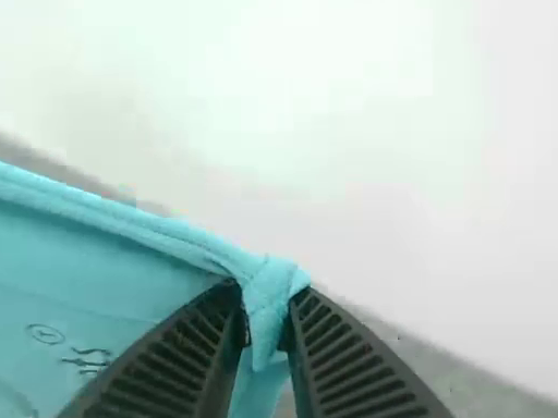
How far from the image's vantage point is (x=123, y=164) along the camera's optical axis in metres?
0.576

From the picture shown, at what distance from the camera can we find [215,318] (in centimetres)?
11.4

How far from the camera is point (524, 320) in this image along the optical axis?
1.904ft

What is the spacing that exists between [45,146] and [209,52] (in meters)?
0.230

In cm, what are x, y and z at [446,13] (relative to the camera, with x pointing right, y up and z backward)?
(13.9, 16.3, -40.2)

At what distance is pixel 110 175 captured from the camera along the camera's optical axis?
23.07 inches

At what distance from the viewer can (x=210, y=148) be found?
1.801 ft

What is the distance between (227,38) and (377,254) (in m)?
0.293

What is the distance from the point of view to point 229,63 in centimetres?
47.9

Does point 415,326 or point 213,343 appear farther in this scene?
point 415,326

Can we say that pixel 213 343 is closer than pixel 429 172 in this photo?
Yes

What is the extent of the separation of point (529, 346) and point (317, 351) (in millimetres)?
605

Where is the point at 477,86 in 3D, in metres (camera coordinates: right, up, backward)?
(0.179, 0.110, -0.433)

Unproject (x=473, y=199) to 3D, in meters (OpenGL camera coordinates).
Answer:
(0.204, 0.010, -0.505)

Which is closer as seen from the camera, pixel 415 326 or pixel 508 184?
pixel 508 184

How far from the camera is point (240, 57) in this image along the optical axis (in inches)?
18.54

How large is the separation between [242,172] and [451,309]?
304 millimetres

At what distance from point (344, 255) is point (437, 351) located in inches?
6.53

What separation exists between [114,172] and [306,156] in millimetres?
226

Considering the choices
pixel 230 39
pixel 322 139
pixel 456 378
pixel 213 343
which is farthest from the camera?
pixel 456 378

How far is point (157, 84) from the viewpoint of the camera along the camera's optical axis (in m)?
0.506

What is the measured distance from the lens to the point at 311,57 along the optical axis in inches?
17.81

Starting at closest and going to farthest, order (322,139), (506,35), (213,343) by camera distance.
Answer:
1. (213,343)
2. (506,35)
3. (322,139)
